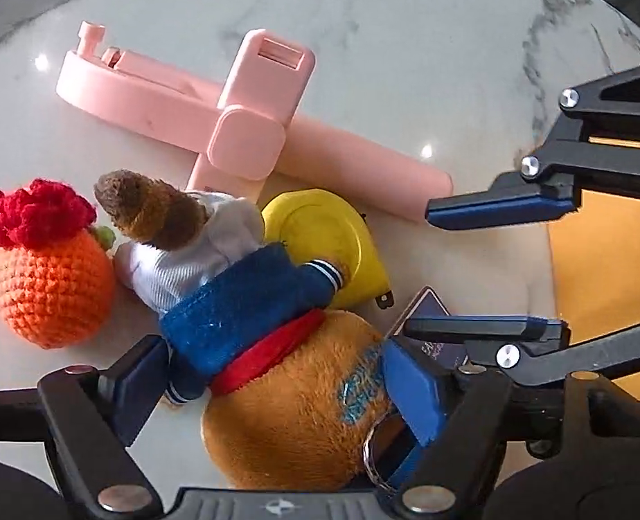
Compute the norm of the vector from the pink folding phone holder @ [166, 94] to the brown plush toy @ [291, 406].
approx. 11.5 cm

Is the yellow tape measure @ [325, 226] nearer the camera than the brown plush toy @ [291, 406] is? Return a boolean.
false

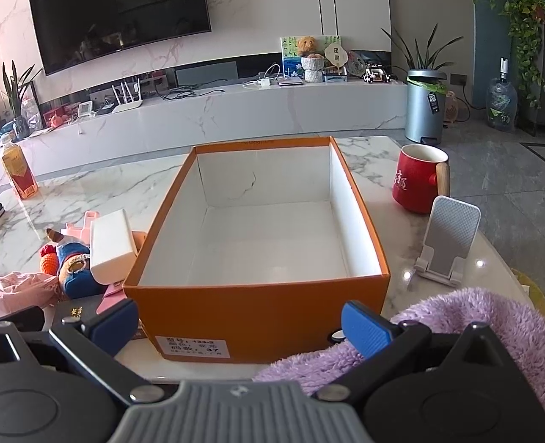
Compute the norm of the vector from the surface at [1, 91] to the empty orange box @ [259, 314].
approx. 274.3 cm

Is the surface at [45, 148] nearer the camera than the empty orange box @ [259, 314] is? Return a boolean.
false

